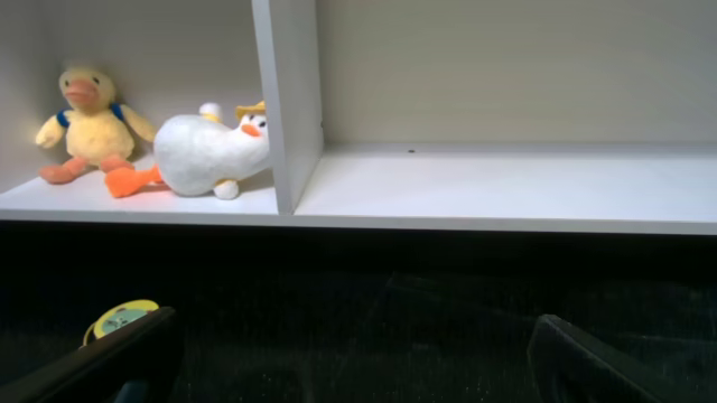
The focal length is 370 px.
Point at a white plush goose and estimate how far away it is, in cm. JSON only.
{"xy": [207, 151], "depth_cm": 33.3}
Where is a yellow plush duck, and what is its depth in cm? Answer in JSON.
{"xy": [83, 123], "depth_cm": 39.9}
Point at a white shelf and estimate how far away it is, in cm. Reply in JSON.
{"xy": [505, 191], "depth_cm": 34.6}
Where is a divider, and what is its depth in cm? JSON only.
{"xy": [285, 106], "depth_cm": 29.2}
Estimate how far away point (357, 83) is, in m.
0.450
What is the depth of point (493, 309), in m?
0.333
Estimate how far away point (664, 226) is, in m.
0.292
